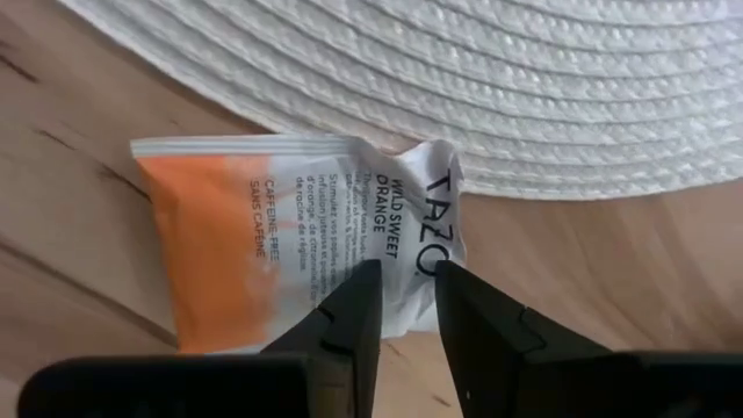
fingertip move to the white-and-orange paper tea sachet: 32 mm left, 15 mm up, 5 mm back.
